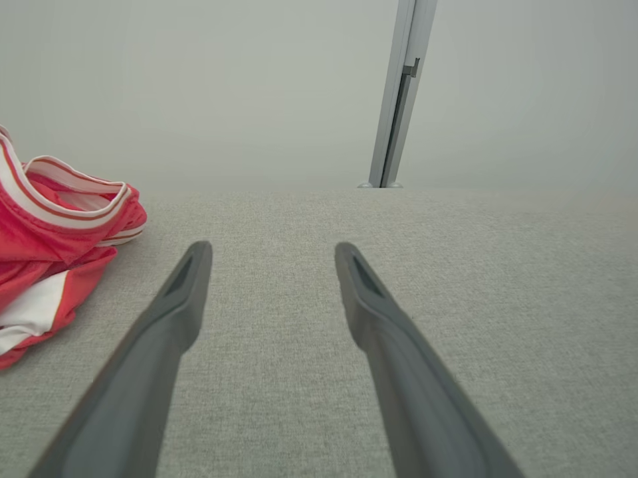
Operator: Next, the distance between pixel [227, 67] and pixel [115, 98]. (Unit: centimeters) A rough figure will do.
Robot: about 23 cm
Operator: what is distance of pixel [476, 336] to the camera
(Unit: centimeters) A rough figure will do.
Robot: about 24 cm
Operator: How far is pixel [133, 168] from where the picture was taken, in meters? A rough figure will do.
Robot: about 0.67 m
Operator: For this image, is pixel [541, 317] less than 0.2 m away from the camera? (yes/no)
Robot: no
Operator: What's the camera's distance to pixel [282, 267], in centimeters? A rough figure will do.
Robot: about 28 cm
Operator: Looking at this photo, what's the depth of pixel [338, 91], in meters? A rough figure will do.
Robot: about 0.65 m
